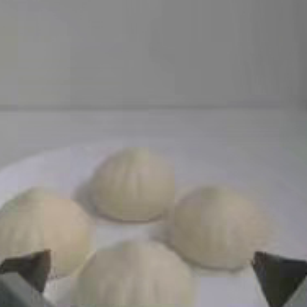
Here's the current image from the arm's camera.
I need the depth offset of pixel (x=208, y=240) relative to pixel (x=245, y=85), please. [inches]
-11.7 in

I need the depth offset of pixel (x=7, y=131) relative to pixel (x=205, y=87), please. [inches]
-3.6 in

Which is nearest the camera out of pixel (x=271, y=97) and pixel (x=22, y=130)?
pixel (x=22, y=130)

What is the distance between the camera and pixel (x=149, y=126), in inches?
25.7 in

